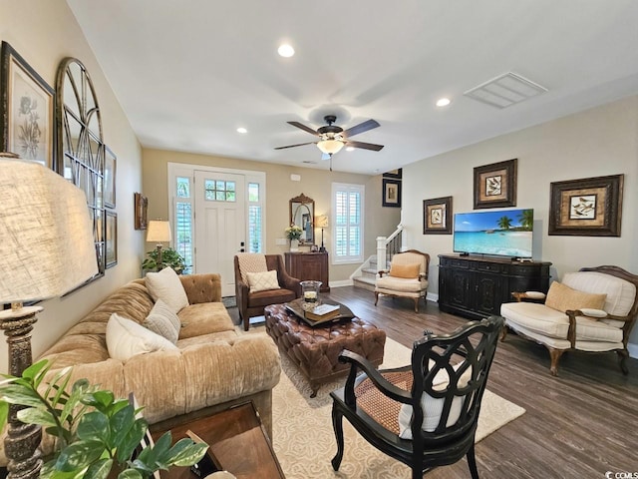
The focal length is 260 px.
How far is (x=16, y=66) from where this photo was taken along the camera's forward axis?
44.0 inches

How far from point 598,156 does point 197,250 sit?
5.96 meters

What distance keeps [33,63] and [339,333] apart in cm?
254

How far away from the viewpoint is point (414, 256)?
4844 mm

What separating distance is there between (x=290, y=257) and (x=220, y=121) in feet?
9.49

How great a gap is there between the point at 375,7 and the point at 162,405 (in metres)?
2.40

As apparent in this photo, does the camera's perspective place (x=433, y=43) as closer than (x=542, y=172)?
Yes

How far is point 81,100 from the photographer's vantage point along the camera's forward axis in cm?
182

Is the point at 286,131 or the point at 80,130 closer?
the point at 80,130

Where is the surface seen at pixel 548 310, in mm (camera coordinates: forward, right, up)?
(2791, 2441, -757)

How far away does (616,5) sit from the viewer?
1655mm

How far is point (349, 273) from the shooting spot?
6535mm

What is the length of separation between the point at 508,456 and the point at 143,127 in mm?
5040

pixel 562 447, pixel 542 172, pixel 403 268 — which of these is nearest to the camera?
pixel 562 447

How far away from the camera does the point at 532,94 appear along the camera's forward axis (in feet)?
8.90

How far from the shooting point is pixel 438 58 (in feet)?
7.06

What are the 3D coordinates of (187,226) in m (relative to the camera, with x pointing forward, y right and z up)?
(4.91, -2.45, 0.25)

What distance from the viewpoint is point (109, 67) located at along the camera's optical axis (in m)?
2.31

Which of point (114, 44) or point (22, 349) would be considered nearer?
point (22, 349)

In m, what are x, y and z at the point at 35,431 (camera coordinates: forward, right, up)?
(0.61, -0.66, -0.45)

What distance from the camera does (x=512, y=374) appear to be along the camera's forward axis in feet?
8.16

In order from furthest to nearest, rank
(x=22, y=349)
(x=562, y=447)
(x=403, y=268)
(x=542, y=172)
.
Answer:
(x=403, y=268), (x=542, y=172), (x=562, y=447), (x=22, y=349)

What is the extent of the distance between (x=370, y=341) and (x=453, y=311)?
2.52m
